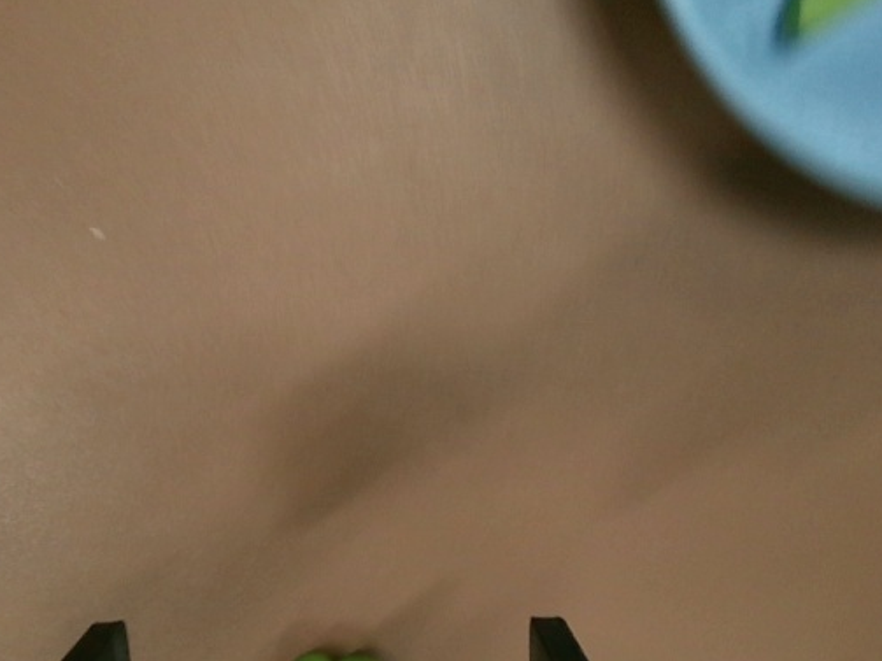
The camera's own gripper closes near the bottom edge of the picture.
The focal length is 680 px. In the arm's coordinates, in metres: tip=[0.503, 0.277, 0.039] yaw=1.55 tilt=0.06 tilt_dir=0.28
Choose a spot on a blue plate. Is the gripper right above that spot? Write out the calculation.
Blue plate: at (835, 97)
Spot straight below the gripper: (334, 555)
Error right in the picture: about 0.137 m
Error up in the picture: about 0.130 m
Picture right, in the arm's axes = (cos(yaw), sin(yaw)) = (cos(1.55), sin(1.55)) = (0.021, 1.000)
Picture up, in the arm's axes = (-sin(yaw), cos(yaw)) = (-1.000, 0.021)
Move = error right * picture right + error up * picture up = 0.137 * (0.021, 1.000) + 0.130 * (-1.000, 0.021) = (-0.127, 0.140) m
Goal = tip + move = (0.503, 0.277) + (-0.127, 0.140) = (0.376, 0.417) m
Length of the move = sqrt((-0.127)^2 + 0.140^2) = 0.189 m
Lined up (within 0.02 m)? 0.189 >= 0.02, so no
